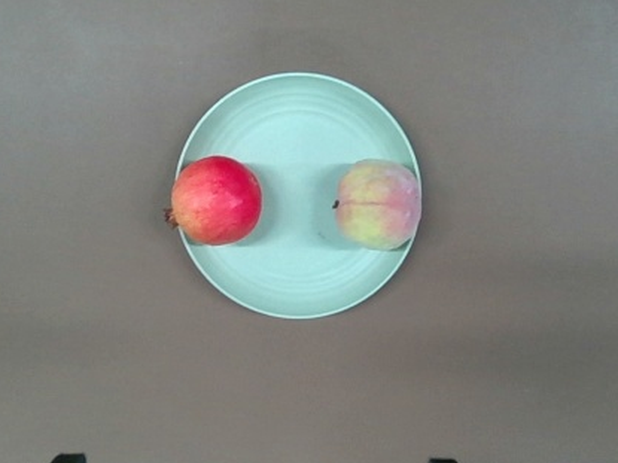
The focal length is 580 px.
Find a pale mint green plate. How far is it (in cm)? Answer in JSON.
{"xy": [298, 128], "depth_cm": 53.2}
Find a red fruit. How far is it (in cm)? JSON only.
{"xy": [215, 192], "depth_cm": 47.3}
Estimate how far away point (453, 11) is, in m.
0.509
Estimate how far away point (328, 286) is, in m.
0.557
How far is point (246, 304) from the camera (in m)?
0.556
